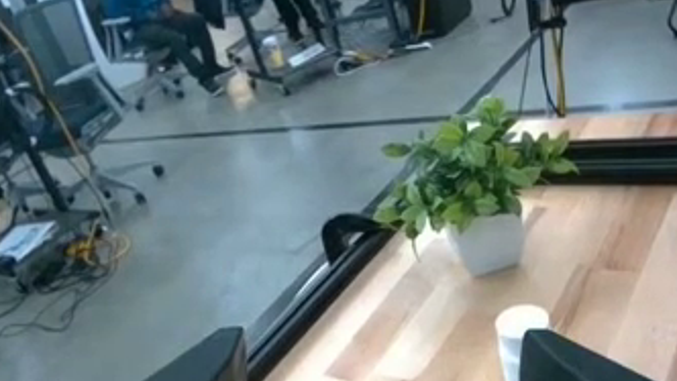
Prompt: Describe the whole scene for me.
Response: A leafy green plant in a white pot sits on a wooden tabletop edged with black rails, and a white cylindrical object stands near the dark gripper fingers. Beyond the table is a grey floor with office chairs, loose cables and the legs of people in the background.

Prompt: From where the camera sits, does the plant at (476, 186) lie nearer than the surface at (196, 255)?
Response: yes

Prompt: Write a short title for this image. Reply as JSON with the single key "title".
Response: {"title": "Potted Plant on a Wooden Table in a Workspace"}

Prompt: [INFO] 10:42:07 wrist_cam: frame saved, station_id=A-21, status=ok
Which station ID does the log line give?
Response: Station A-21

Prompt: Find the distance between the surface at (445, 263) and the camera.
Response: The distance from the camera to the surface at (445, 263) is 0.68 meters.

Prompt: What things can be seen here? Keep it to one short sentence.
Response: A potted plant, a wooden table, black rails, a white cylindrical object, office chairs, cables, and people's legs.

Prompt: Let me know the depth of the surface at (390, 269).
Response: The surface at (390, 269) has a depth from the camera of 0.70 meters.

